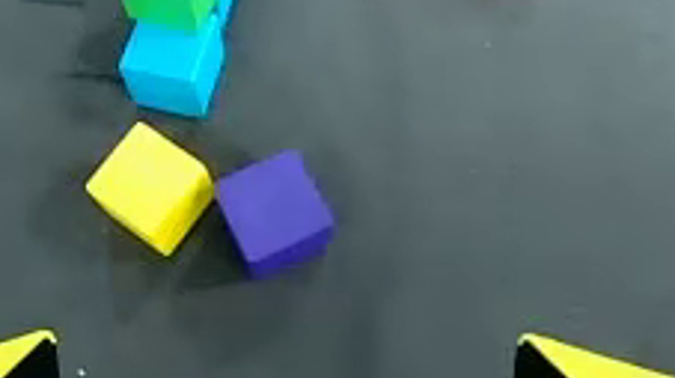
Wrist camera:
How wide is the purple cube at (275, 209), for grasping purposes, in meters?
About 0.032 m across.

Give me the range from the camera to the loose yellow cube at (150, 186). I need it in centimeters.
It's about 20.4 cm away.

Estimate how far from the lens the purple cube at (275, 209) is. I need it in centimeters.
Around 20.0 cm.

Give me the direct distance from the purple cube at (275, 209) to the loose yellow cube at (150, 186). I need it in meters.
Straight line: 0.042 m.

